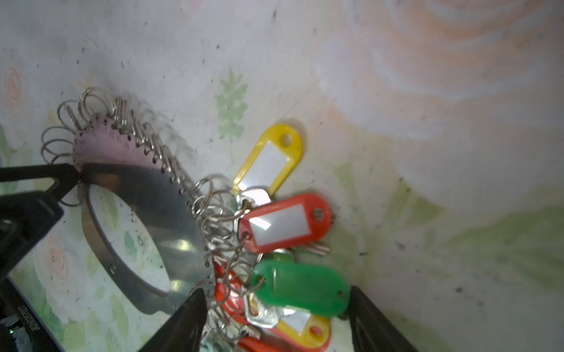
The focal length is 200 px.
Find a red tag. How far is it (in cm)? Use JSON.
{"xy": [290, 223], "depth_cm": 10.0}
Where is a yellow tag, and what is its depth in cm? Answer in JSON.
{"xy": [275, 157], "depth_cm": 10.4}
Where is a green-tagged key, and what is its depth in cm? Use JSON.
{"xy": [310, 287], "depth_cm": 9.3}
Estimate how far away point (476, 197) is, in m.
0.075
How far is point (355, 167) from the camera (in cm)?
9.1
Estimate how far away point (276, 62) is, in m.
0.100
